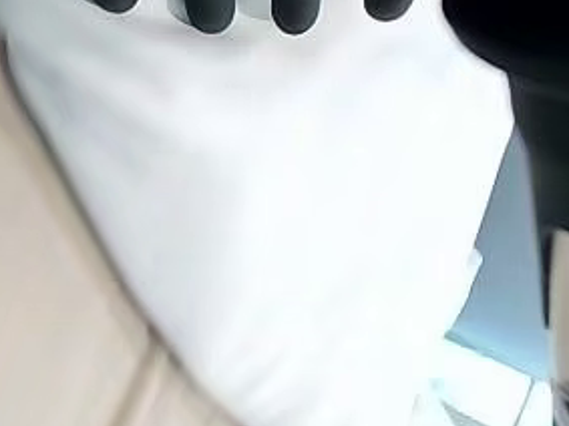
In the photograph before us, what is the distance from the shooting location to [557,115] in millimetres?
77

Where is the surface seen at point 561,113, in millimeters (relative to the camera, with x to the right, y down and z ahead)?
(34, -12, 77)

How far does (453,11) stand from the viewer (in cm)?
7.7

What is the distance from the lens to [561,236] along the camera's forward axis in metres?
0.092

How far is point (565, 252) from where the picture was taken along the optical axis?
0.310 ft

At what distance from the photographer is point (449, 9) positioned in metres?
0.078

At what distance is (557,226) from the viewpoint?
8.9cm

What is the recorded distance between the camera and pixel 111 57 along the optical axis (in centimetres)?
19.6

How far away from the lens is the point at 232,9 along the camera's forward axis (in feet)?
0.673

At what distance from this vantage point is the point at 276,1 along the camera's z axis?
20.2cm
